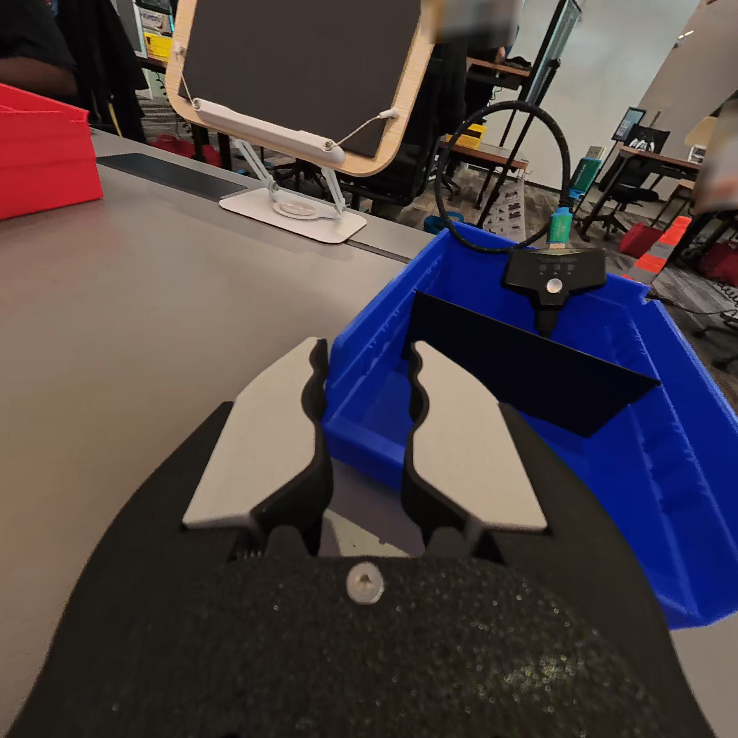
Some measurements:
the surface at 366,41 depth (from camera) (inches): 14.6
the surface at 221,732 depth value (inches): 1.4
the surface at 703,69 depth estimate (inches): 170.4
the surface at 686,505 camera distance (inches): 6.7
